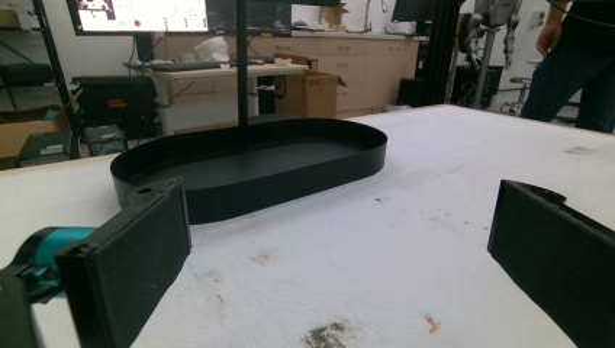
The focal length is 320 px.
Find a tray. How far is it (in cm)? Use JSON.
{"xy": [250, 164], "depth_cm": 36.3}
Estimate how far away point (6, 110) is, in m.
1.990
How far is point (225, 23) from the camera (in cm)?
175.1
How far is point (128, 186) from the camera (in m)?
0.245
